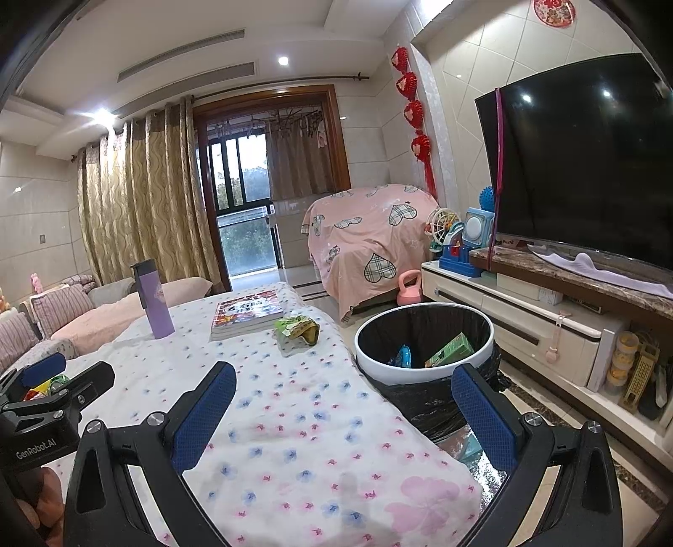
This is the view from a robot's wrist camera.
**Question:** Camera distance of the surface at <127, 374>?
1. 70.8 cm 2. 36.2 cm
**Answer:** 2.

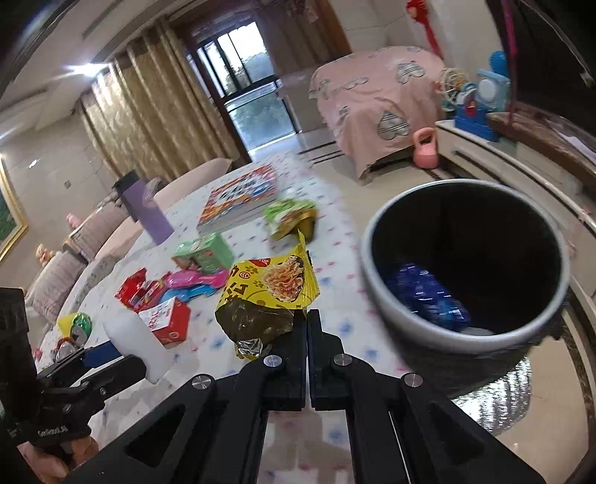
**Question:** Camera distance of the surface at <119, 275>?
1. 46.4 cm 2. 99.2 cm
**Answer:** 1.

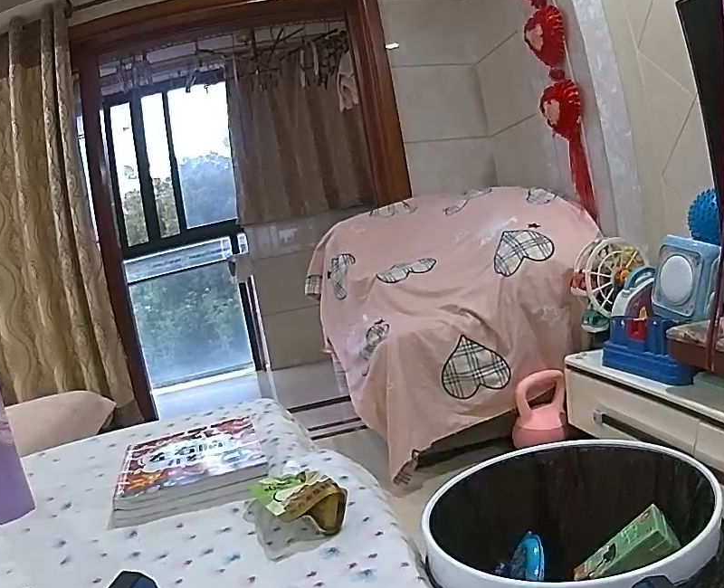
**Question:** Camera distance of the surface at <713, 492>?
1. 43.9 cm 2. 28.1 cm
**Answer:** 2.

